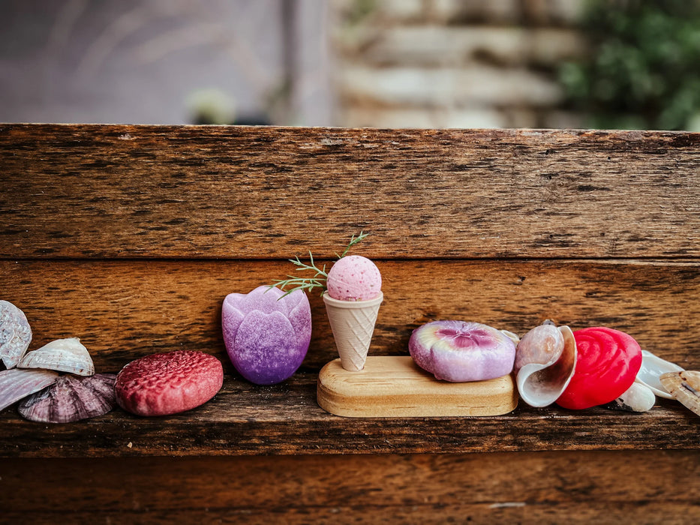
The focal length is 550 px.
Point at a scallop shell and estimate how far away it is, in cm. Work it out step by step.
Position in the image: (71, 400)
Edges: (19, 412), (113, 389)
Size in the image = sqrt((113 - 19)^2 + (412 - 389)^2) = 97 px
Physical size ≈ 6.1 cm
Depth = focal length * physical size / size in the image = 550 * 6.1 / 97 = 34.6 cm
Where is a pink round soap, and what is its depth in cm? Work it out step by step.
Position in the image: (168, 382)
Edges: (115, 392), (223, 372)
Size in the image = sqrt((223 - 115)^2 + (392 - 372)^2) = 110 px
Physical size ≈ 7.0 cm
Depth = focal length * physical size / size in the image = 550 * 7.0 / 110 = 35.0 cm
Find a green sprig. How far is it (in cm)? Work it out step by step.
Position in the image: (313, 268)
Edges: (277, 299), (368, 234)
Size in the image = sqrt((368 - 277)^2 + (299 - 234)^2) = 112 px
Physical size ≈ 7.9 cm
Depth = focal length * physical size / size in the image = 550 * 7.9 / 112 = 38.8 cm
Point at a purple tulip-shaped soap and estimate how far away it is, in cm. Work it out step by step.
Position in the image: (266, 333)
Edges: (266, 384), (267, 286)
Size in the image = sqrt((267 - 266)^2 + (384 - 286)^2) = 98 px
Physical size ≈ 6.7 cm
Depth = focal length * physical size / size in the image = 550 * 6.7 / 98 = 37.6 cm
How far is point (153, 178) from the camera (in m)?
0.379
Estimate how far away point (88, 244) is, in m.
0.384
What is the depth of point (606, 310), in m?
0.417
